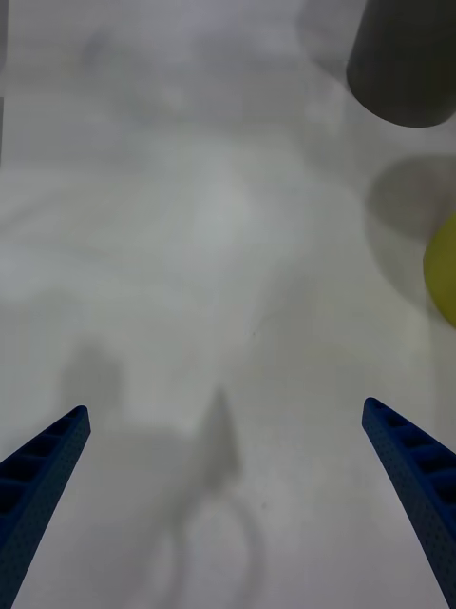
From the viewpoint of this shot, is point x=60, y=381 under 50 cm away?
yes
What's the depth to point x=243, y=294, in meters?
Approximately 0.361 m.
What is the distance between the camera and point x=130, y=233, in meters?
About 0.371 m from the camera.
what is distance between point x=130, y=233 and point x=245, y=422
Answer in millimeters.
It's about 210 mm.
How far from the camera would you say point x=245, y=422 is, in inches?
Estimated at 12.5 in.
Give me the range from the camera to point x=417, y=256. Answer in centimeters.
It's 41.0 cm away.
